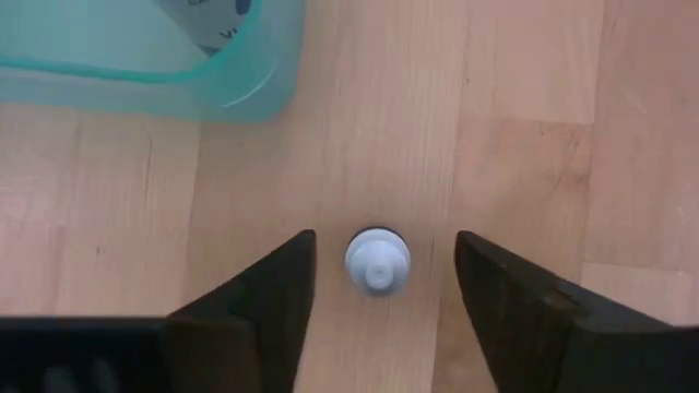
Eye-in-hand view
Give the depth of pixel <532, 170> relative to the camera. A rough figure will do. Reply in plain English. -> The camera is separated from pixel <532, 170> by 12 cm.
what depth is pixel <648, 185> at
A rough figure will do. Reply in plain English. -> The range from the camera to pixel <648, 185> is 12 cm.
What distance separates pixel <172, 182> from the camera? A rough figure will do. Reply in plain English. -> The range from the camera to pixel <172, 182> is 13 cm.
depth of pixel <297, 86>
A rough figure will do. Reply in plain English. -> Pixel <297, 86> appears at a camera distance of 13 cm.
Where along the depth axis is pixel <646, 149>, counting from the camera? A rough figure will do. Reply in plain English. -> From the viewpoint of this photo, pixel <646, 149> is 12 cm away.
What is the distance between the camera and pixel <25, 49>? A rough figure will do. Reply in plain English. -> Judging by eye, pixel <25, 49> is 14 cm from the camera.
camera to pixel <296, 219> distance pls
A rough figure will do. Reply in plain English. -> Along the camera's viewing axis, pixel <296, 219> is 13 cm out.
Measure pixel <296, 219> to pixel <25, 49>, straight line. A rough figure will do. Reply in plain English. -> Between pixel <296, 219> and pixel <25, 49>, the distance is 12 cm.
